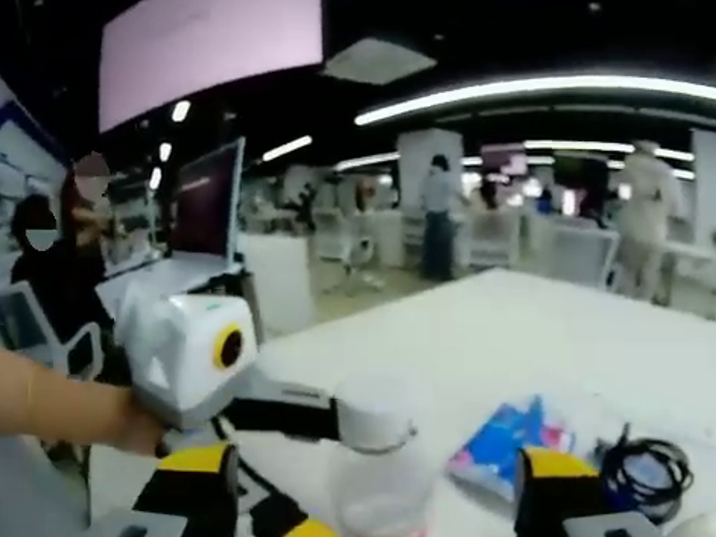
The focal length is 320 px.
(1) The white cap located at (376,406): how wide? (Unit: cm)
Solution: Approx. 3 centimetres.
(2) How far is the white cap located at (376,406) from where the picture was taken? (Unit: cm)
Solution: Approx. 12 centimetres.
(3) How far do you reckon the white cap located at (376,406) is from the bottle located at (382,476)? (Unit: cm)
Solution: Approx. 4 centimetres.
